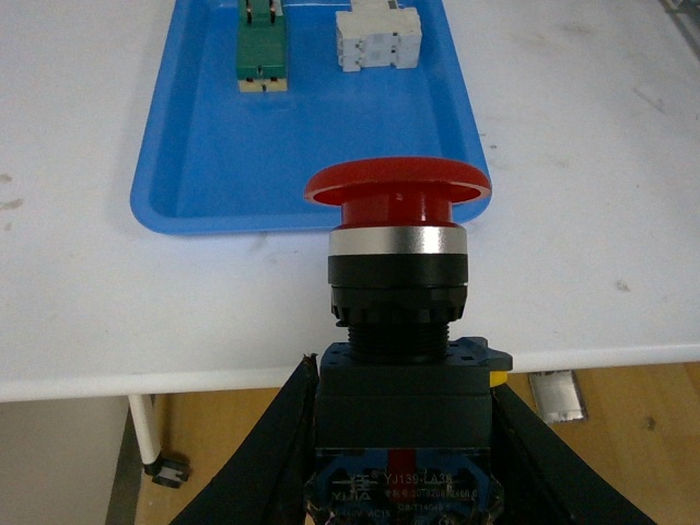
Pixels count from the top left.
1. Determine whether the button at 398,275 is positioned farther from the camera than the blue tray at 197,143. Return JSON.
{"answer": false}
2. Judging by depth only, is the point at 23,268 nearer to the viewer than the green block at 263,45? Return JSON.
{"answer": true}
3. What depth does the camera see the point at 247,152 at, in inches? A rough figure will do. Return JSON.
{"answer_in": 15}
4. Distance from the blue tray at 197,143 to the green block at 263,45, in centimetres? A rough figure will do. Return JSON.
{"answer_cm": 11}
